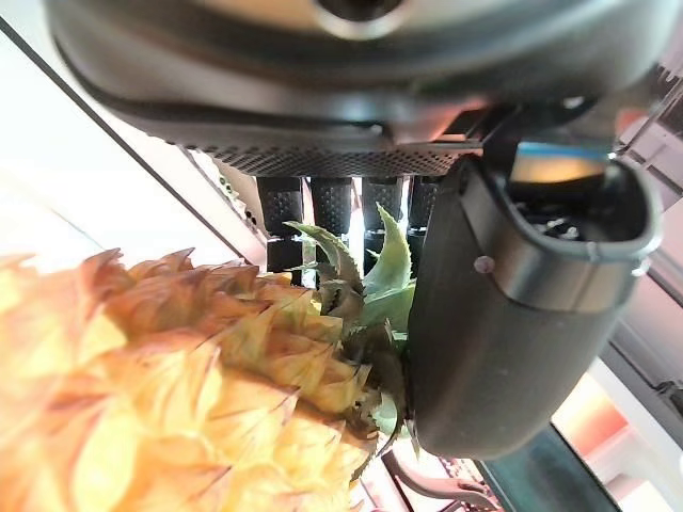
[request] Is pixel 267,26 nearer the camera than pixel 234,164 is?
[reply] yes
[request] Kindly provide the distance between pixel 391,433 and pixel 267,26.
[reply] 9.7 cm
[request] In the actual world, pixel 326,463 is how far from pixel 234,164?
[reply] 7.9 cm
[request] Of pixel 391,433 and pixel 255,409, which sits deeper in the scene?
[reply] pixel 391,433
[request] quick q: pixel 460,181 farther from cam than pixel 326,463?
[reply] no
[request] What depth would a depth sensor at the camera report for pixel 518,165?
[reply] 5.7 cm
